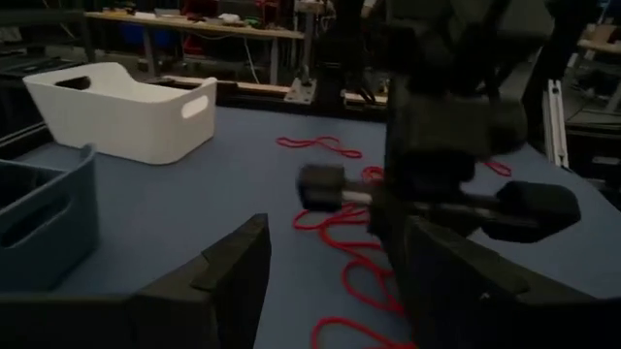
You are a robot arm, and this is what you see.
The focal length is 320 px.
(1) If a hook dragged the white basket at pixel (146,121) horizontally until it reached the nearer side edge of the picture, would it move right or left?
Solution: left
(2) Someone facing the camera is told to glance toward the white basket at pixel (146,121). With 12 o'clock straight ahead, should they glance nearer 9 o'clock or 3 o'clock?
Solution: 3 o'clock
